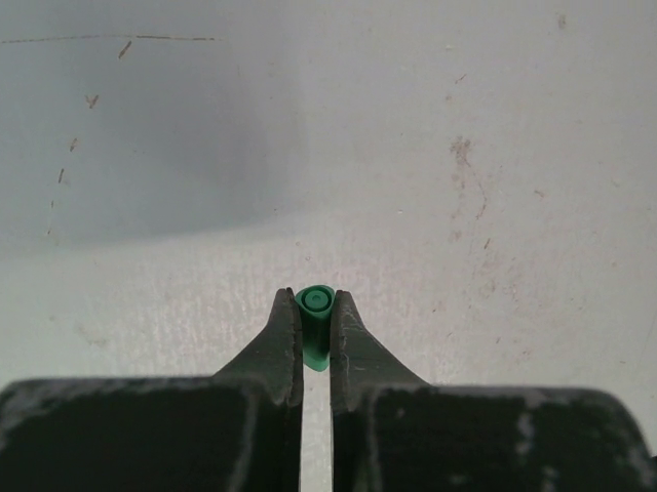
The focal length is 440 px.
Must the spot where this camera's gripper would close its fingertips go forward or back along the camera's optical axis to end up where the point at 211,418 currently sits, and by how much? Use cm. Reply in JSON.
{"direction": "back", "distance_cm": 11.5}

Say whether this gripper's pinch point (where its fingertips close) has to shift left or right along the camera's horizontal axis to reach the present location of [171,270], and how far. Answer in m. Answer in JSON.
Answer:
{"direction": "left", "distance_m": 0.057}

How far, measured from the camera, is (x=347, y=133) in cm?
17.5

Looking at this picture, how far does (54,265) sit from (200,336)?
0.198 feet

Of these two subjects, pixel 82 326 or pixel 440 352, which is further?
pixel 440 352

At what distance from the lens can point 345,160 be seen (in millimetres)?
178

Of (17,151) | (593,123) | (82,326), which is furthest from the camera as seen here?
(593,123)

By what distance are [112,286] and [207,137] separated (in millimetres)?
65

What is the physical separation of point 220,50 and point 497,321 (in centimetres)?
19.4

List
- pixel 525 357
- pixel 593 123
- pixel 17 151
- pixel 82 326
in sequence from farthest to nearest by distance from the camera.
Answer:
1. pixel 525 357
2. pixel 593 123
3. pixel 82 326
4. pixel 17 151

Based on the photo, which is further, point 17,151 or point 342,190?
point 342,190

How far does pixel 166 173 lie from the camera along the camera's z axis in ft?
0.51

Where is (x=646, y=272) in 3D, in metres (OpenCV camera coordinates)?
(0.201, 0.017, 0.277)

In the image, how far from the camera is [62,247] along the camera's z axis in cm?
15.2

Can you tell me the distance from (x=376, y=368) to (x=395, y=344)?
0.14 metres

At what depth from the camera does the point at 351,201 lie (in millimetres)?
186

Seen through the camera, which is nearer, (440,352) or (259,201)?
(259,201)

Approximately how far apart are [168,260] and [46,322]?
48mm

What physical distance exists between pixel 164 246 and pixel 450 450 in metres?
0.15

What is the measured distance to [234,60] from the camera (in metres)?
0.15

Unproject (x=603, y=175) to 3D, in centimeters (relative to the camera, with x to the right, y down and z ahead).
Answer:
(14.6, -3.7, 23.4)

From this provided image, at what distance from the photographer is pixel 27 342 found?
158 mm

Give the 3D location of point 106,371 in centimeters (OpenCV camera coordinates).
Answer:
(-8.8, 5.0, 17.3)

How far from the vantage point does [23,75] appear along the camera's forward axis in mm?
131

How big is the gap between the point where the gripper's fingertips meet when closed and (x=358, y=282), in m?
0.06

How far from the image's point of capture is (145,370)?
0.585ft

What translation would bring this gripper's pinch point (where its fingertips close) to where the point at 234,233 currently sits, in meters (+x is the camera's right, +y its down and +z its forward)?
(-0.034, -0.023, 0.023)
